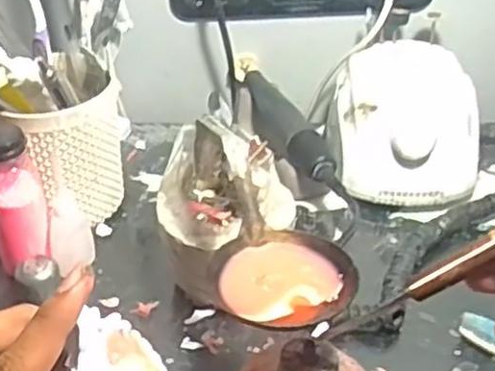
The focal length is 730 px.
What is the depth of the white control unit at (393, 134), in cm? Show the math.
Opposite edges: (403, 39), (403, 208)
Actual size: about 13.1 cm
Size in pixels = 208 - 39 = 169 px
Depth = focal length * actual size / size in pixels = 730 * 13.1 / 169 = 56.6 cm
